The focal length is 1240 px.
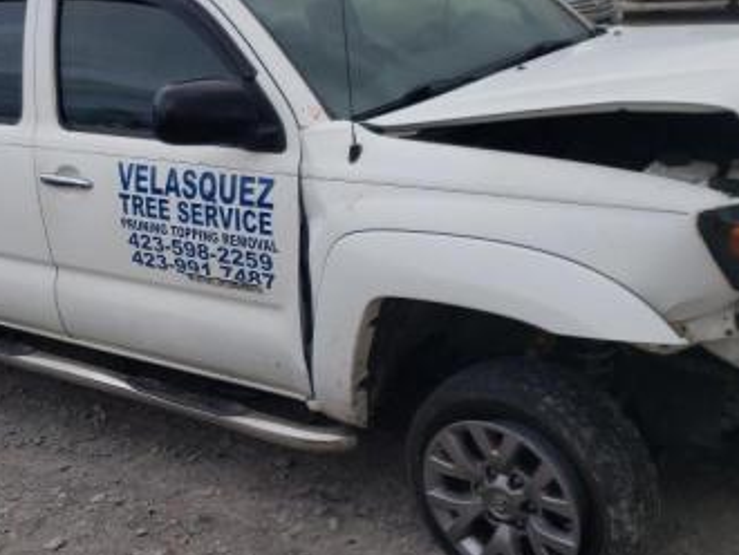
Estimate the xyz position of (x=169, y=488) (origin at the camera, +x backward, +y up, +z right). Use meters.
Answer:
(-4.33, -0.75, -0.71)

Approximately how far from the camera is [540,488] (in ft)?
11.1

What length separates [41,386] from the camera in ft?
17.5

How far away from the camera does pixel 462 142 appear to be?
11.1ft

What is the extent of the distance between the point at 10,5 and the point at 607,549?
2.75 meters

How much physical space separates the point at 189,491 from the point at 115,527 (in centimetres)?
31

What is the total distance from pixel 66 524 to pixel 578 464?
1.83 metres

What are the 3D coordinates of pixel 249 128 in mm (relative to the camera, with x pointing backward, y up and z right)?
(-3537, 427, -344)

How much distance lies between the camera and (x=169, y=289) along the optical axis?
4000 mm

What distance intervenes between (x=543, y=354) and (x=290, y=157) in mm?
912

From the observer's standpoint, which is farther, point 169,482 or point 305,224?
point 169,482

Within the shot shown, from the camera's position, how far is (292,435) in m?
3.71

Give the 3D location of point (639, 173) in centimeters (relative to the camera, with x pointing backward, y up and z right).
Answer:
(-306, 25, 65)

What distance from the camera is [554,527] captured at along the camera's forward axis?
11.3 ft

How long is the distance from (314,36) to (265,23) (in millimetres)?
161

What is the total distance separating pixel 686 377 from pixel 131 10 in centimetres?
208

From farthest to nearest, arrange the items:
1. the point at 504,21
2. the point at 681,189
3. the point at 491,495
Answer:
the point at 504,21 → the point at 491,495 → the point at 681,189

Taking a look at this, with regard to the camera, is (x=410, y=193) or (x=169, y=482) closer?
(x=410, y=193)

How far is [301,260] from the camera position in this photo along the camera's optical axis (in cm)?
359

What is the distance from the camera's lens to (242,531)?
4.03m

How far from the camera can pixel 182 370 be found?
13.6ft

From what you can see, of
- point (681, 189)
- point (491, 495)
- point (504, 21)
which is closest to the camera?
point (681, 189)

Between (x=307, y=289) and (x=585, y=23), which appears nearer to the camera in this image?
(x=307, y=289)
